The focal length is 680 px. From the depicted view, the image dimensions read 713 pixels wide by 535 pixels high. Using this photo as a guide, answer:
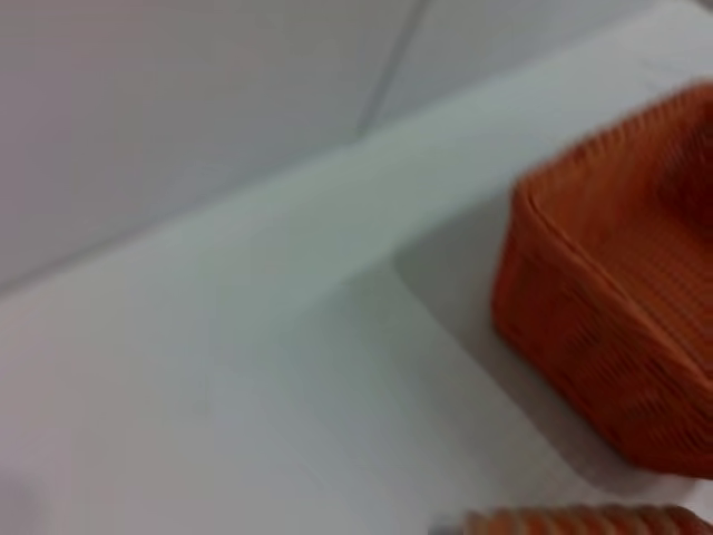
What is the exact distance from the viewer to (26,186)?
28.3 centimetres

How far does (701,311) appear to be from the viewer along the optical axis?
472 mm

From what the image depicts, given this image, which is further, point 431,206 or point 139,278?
point 431,206

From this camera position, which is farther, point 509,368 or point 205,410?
point 509,368

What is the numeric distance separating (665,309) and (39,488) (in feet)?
1.284

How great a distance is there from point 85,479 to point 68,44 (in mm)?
174

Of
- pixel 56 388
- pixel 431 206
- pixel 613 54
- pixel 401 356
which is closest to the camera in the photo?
pixel 56 388

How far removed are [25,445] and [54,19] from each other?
0.172 m

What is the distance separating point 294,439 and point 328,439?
17 mm

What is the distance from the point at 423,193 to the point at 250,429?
0.716 ft

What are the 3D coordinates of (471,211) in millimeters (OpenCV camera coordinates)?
(85, -41, 472)

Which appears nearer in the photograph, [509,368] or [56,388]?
[56,388]

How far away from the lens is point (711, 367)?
0.445 metres

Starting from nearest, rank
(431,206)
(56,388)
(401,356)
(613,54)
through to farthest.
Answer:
(56,388)
(401,356)
(431,206)
(613,54)

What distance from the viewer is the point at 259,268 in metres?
0.384

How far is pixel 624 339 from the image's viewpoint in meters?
0.319

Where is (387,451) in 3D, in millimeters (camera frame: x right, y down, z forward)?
(19, 90, 337)

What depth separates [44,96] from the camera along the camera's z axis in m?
0.254

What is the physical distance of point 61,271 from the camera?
0.344 meters

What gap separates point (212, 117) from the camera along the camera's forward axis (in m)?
0.338

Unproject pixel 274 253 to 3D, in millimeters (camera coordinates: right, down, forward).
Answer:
(-43, -10, 394)

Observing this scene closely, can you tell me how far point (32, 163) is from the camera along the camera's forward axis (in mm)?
276

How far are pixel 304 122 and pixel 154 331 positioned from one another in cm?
15.5
